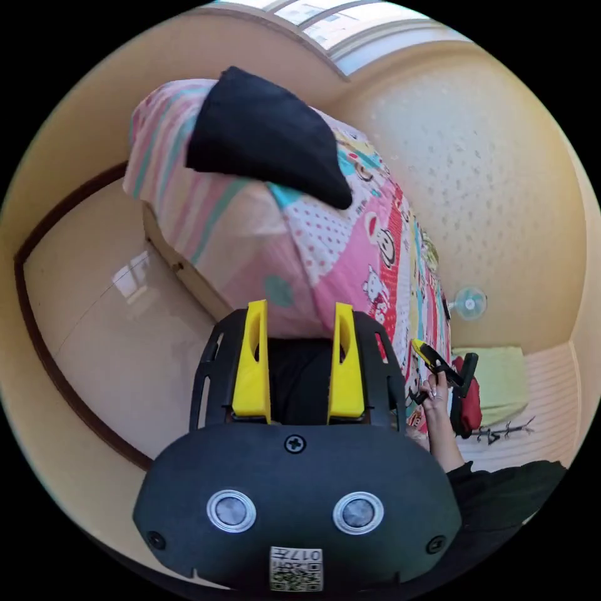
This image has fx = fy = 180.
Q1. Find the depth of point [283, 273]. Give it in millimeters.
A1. The camera sees point [283, 273] at a depth of 239 millimeters.

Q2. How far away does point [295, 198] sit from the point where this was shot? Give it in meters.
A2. Seen from the camera, point [295, 198] lies at a depth of 0.232 meters.

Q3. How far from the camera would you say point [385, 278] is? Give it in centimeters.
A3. Relative to the camera, point [385, 278] sits at a depth of 39.1 centimeters.

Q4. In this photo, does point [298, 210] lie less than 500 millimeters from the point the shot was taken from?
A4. yes

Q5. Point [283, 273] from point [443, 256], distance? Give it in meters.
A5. Straight-line distance, point [283, 273] to point [443, 256]: 1.659 meters.

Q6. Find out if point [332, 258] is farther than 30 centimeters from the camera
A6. no

